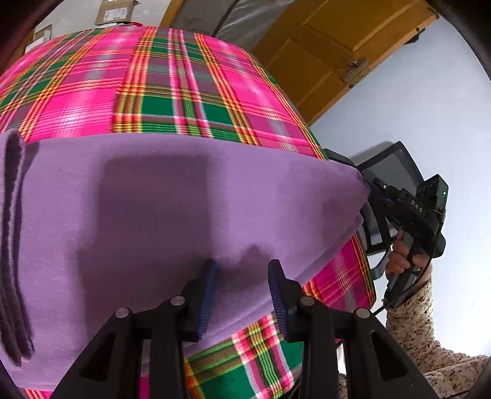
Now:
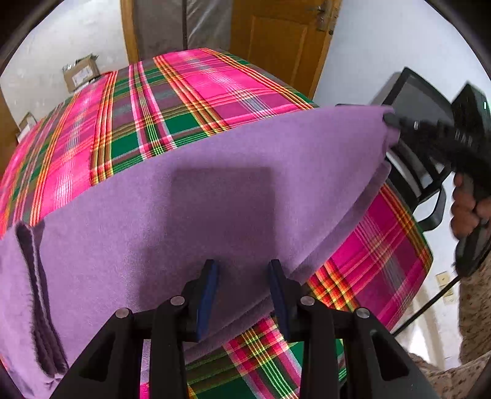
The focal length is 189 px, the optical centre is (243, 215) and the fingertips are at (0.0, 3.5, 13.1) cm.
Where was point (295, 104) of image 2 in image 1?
[308, 143]
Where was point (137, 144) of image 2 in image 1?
[172, 112]
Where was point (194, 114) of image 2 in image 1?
[229, 111]
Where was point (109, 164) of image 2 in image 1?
[137, 117]
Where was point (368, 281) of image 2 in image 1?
[334, 301]
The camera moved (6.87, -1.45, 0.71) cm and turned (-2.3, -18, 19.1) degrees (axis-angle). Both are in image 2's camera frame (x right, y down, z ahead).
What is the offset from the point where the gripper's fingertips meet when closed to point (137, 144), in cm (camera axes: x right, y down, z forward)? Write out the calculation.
Match in image 1: (172, 112)
Lens distortion: too large to triangulate
Depth by eye ~ 18.4 cm
Right of the camera ~ -12.5 cm
Down from the camera ~ -8.3 cm
Offset = (right, down, depth) - fingertips = (-12.5, -8.3, 18.4) - (0.0, 3.5, 13.1) = (-12.5, -11.8, 5.3) cm
Between the fingers? no
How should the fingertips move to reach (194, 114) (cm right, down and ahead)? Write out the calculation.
Match in image 1: (229, 111)
Lens distortion: large, but it mostly cancels out here
Without the rotation = (229, 111) rotated by (2.3, 18, -19.1) degrees = (253, 102)
Disparity in x = 253 - 194 = 59 px
Pixels from centre = 253 - 243 = 10 px
Depth = (focal length * move right - pixels from centre * move ahead) / disparity = (189 * 6.87 - 10 * 0.71) / 59 = (1298.43 - 7.1) / 59 = 1291.33 / 59 = 21.9 cm
Right of the camera ~ -6.6 cm
Down from the camera ~ -13.4 cm
Offset = (right, down, depth) - fingertips = (-6.6, -13.4, 21.9) - (0.0, 3.5, 13.1) = (-6.6, -16.9, 8.8) cm
Between the fingers? no
